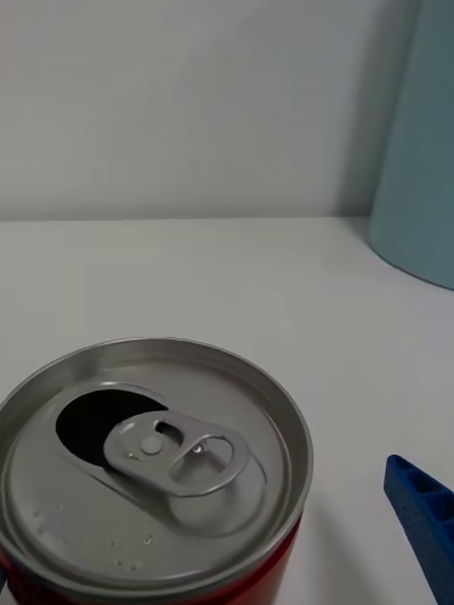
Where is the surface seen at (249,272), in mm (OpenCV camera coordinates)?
(16, -21, 350)

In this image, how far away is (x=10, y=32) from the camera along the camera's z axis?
1.102ft

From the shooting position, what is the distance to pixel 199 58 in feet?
1.188

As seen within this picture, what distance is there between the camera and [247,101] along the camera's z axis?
1.258ft

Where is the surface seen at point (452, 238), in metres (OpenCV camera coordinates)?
(0.154, -0.044, 0.333)

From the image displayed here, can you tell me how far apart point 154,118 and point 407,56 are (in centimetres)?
20.1

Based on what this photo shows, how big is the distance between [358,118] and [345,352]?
22.5cm

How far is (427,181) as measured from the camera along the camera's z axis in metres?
0.332

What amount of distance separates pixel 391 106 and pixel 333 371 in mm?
257

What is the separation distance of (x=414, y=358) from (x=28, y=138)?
1.051 ft

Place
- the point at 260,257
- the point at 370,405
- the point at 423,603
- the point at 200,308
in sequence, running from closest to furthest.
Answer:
the point at 423,603
the point at 370,405
the point at 200,308
the point at 260,257

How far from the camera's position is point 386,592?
0.150 meters

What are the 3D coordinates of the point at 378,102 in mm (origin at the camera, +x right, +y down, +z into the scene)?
(122, -162, 400)

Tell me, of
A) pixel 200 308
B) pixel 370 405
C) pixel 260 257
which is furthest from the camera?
pixel 260 257

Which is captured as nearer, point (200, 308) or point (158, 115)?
point (200, 308)

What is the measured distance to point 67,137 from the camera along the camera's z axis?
14.85 inches

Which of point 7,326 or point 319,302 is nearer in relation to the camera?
point 7,326

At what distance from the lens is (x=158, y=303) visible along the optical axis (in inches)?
12.02

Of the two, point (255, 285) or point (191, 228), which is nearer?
point (255, 285)

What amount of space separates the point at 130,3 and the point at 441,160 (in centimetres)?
23.5

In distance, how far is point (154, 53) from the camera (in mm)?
356

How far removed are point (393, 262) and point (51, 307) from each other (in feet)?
0.826

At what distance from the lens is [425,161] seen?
12.99 inches
